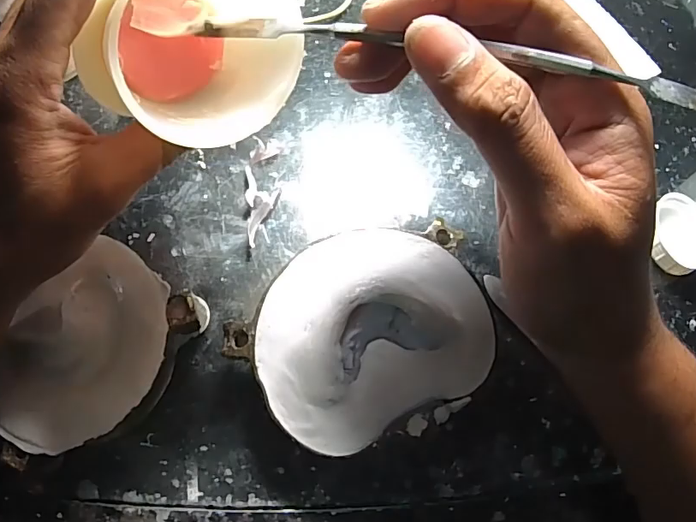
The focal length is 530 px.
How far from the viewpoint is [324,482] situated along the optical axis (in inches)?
8.96

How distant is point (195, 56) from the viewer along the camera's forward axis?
16.5cm

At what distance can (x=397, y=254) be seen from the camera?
0.233 meters

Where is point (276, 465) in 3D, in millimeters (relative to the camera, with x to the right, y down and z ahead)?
(-31, 94, 228)

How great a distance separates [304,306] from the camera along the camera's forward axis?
22.0cm

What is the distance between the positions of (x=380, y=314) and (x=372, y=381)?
29 mm

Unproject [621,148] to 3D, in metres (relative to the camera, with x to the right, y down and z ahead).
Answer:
(0.080, -0.033, 0.134)

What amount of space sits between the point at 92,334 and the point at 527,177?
188mm

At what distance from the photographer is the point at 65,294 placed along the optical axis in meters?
0.211

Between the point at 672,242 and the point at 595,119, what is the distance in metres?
0.165

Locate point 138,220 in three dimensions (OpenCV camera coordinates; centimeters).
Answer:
(-10.9, -2.2, 26.2)

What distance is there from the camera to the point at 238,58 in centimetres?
17.4

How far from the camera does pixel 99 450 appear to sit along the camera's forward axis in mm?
223

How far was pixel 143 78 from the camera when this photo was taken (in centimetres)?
15.5

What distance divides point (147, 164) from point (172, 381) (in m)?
0.114

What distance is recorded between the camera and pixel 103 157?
0.159 metres
